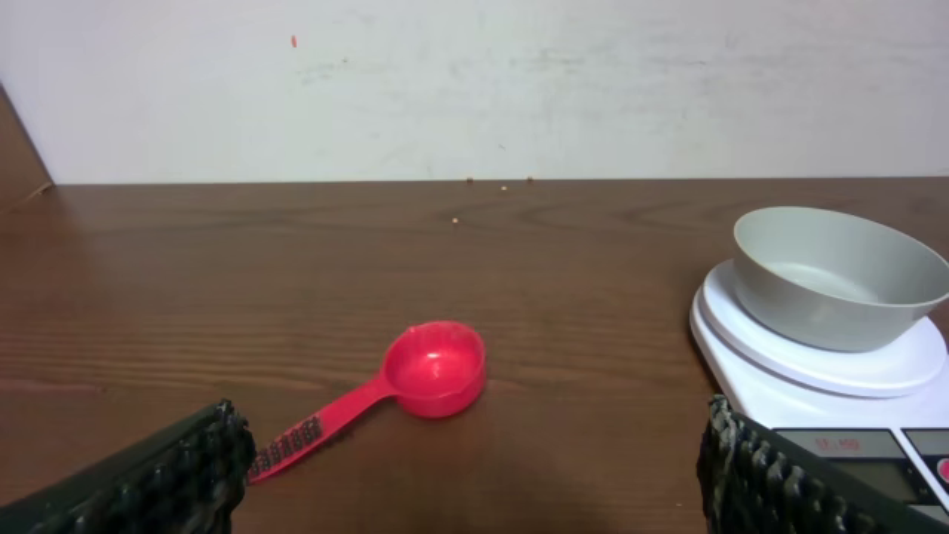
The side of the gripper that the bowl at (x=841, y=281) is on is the right.
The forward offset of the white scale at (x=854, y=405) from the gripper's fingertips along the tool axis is fourteen centimetres.
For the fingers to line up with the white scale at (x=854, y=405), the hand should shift twenty-two centimetres right.
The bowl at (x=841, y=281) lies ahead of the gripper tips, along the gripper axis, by twenty-four centimetres.
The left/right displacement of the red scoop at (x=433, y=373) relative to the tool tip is three centimetres left.
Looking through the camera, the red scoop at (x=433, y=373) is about thirty-two centimetres away.
